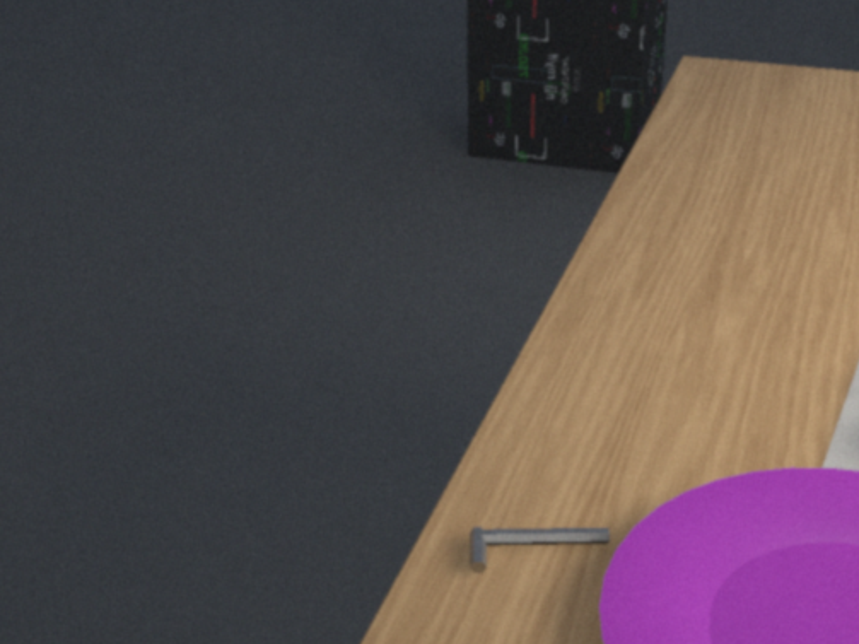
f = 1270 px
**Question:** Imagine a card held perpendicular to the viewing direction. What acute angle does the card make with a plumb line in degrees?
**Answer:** 29 degrees.

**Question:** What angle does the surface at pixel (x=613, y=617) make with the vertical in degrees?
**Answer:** 83 degrees.

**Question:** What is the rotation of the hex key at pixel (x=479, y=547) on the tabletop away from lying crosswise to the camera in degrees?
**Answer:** 1 degree.

